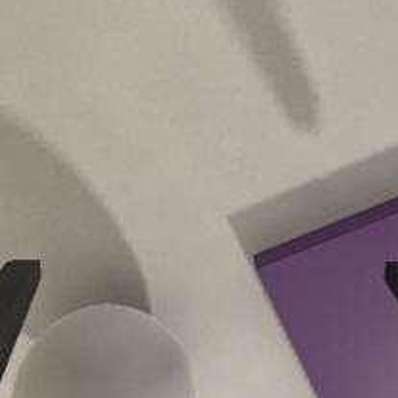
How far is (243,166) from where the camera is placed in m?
0.130

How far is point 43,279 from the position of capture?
141 millimetres

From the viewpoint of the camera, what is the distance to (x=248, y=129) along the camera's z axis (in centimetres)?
12.7

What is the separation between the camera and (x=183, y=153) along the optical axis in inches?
5.06

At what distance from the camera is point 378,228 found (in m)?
0.128

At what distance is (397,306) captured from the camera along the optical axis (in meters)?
0.136

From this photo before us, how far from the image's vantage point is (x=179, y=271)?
141 mm

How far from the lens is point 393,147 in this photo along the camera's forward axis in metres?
0.129

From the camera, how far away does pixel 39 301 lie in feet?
0.471
